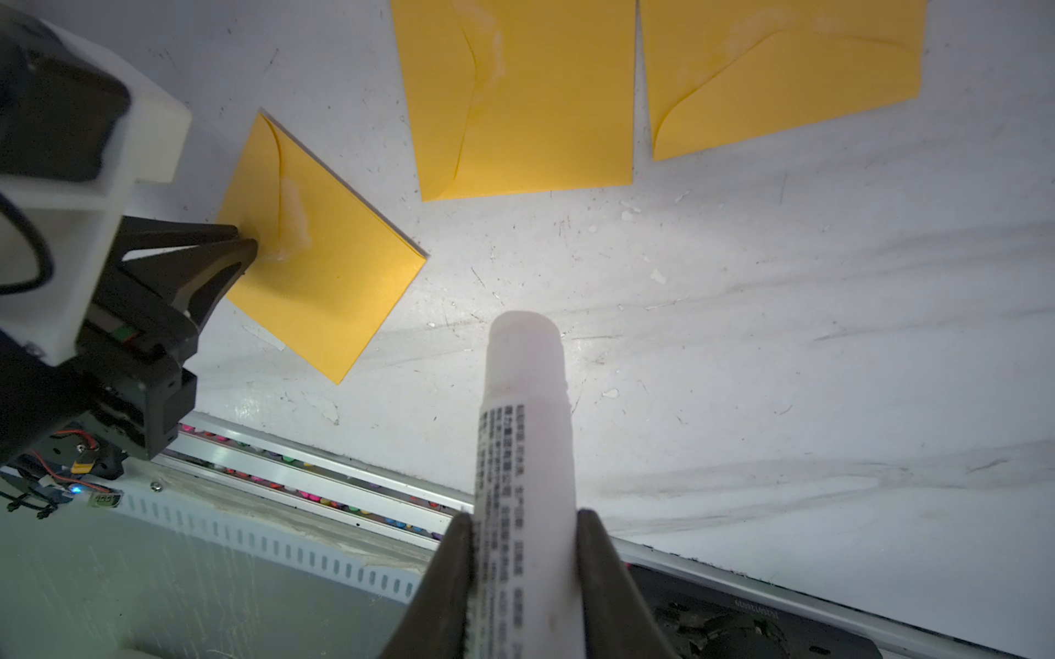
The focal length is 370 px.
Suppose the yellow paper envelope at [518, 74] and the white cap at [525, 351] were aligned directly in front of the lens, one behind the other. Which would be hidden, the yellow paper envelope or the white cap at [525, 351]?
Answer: the yellow paper envelope
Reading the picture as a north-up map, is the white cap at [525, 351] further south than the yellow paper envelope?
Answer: yes
